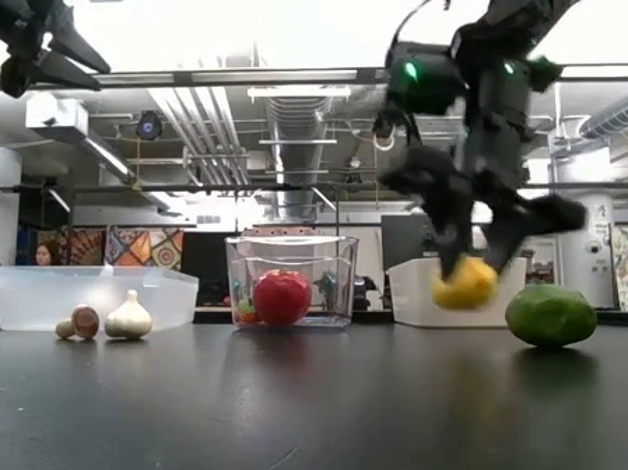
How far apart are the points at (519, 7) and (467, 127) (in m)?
0.11
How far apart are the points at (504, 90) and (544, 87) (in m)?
0.06
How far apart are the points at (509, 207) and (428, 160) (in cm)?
10.3
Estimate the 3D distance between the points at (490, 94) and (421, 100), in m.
0.06
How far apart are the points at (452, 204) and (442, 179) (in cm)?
2.3
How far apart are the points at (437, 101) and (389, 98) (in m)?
0.04
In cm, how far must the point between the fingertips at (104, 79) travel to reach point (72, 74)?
3.8
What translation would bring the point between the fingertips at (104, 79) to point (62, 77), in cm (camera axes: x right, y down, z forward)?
-4.5, 0.5, -1.8
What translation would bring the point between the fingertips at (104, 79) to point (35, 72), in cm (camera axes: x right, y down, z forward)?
-7.0, 0.4, -3.2
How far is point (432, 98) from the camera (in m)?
0.42
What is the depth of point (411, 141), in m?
0.37
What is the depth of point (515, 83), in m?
0.40
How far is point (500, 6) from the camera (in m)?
0.40
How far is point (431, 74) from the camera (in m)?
0.41
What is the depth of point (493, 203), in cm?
41.1
